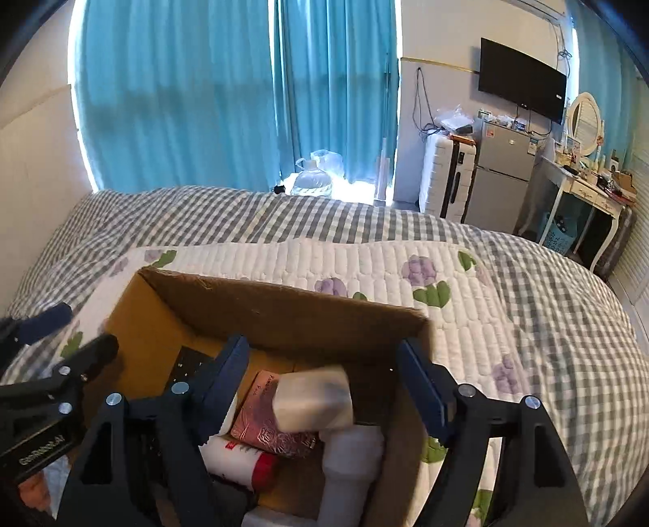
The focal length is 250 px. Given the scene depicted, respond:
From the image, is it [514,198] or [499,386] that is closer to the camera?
[499,386]

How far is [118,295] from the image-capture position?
0.260 meters

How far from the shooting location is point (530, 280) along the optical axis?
0.250 m

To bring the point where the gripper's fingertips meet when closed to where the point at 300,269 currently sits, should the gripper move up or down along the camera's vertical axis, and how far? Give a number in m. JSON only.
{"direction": "up", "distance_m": 0.040}

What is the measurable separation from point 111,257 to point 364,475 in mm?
451

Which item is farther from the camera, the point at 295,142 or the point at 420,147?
the point at 295,142

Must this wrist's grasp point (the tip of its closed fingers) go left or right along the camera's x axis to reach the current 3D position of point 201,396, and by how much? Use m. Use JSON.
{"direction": "left", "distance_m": 0.041}

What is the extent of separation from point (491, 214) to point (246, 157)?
1663mm

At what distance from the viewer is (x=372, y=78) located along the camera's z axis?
4.666 ft

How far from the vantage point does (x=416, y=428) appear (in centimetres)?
10.4

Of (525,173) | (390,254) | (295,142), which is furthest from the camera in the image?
(295,142)

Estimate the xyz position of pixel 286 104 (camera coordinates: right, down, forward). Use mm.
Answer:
(-301, -1328, 1644)

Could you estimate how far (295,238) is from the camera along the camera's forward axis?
1.067ft

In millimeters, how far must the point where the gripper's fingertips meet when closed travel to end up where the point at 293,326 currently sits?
48

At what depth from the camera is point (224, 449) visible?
0.473 ft

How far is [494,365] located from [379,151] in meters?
1.935

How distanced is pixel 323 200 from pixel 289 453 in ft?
1.151

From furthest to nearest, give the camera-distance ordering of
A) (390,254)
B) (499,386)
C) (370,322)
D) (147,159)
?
(147,159)
(390,254)
(499,386)
(370,322)

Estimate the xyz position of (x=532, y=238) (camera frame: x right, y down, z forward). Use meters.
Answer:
(1.640, -0.266, 1.455)

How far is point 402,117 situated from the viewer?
4.905ft

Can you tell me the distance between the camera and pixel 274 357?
0.222 m

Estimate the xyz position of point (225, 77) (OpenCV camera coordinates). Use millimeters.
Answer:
(-565, -1119, 1027)

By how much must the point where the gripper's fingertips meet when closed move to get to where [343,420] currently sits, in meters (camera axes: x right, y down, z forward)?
(0.011, 0.061, 0.015)

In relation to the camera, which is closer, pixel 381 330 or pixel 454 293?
pixel 381 330

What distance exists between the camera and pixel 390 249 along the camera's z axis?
0.986 ft

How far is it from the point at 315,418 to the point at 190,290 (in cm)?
12.5

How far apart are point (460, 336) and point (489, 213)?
5.044ft
